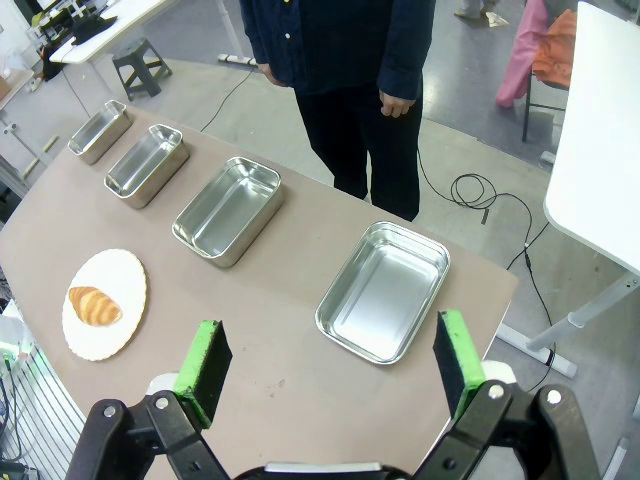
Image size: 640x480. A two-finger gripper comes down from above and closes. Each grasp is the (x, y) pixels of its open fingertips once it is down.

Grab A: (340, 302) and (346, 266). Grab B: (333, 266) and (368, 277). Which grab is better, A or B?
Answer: B

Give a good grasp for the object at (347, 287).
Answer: [[338, 260], [364, 280]]

